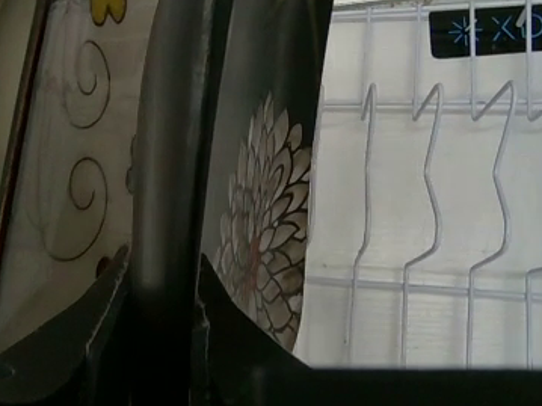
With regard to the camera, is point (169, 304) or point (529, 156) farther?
point (529, 156)

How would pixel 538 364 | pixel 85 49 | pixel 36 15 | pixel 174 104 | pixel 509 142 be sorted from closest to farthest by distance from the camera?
pixel 174 104
pixel 36 15
pixel 85 49
pixel 538 364
pixel 509 142

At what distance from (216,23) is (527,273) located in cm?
30.1

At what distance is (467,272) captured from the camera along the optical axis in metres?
0.360

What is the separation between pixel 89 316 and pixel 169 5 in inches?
2.16

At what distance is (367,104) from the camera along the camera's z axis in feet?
1.262

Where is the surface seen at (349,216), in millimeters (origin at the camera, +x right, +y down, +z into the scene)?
(47, 8, 374)

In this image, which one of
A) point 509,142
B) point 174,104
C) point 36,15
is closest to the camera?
point 174,104

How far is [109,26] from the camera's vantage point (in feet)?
0.714

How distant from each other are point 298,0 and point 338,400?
0.179m

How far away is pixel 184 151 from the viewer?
9.9 centimetres

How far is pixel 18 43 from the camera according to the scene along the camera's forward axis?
21.6 centimetres

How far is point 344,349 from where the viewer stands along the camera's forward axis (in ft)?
1.181

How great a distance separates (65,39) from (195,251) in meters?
0.118

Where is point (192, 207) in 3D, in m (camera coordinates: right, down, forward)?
(-0.014, 0.001, 0.100)

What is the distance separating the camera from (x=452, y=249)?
363 millimetres

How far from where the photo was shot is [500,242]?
1.183 ft

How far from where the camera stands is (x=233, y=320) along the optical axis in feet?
0.320

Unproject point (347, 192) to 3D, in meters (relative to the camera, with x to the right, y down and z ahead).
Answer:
(0.046, -0.007, 0.377)

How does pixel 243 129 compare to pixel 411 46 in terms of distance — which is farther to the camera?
pixel 411 46

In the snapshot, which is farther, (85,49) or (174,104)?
(85,49)

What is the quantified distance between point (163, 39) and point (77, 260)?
0.397 feet

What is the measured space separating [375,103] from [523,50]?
3.60 inches
